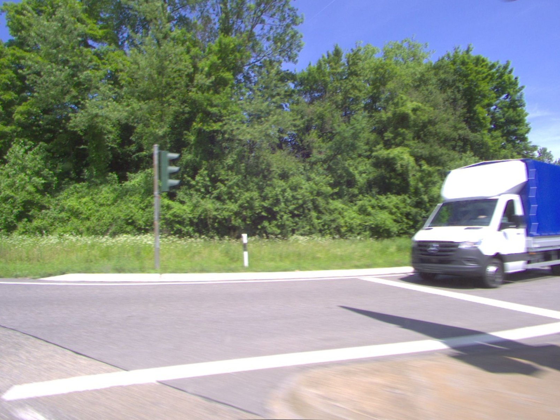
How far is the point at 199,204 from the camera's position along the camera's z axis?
2026 centimetres

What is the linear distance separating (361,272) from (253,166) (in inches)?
535

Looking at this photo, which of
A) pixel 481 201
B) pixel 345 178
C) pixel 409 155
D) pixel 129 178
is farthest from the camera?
pixel 129 178

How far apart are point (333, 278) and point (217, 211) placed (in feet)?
38.1

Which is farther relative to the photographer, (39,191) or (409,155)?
(409,155)

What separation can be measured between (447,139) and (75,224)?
29.8 meters

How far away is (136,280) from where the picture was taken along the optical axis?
29.7 ft

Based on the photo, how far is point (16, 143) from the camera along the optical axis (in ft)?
69.9

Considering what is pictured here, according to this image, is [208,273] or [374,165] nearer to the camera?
[208,273]

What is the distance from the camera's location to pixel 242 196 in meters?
20.6

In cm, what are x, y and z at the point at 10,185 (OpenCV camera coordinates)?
(-1459, -129, 1858)

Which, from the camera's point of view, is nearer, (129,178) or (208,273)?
(208,273)

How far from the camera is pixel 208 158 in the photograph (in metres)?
22.2

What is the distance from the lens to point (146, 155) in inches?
876

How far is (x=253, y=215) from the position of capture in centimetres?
2100

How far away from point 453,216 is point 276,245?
29.7 feet

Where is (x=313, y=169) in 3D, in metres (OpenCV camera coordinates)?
(2.38, -2.74, 24.61)

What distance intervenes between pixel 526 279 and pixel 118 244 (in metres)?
14.2

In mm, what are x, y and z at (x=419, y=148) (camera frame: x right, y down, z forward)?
(12221, -5159, 30187)

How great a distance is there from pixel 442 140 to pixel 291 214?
1735cm

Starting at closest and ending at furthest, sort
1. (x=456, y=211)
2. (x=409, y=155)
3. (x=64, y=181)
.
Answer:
(x=456, y=211)
(x=64, y=181)
(x=409, y=155)

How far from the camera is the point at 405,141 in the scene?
93.5 feet

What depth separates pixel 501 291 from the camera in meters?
7.84
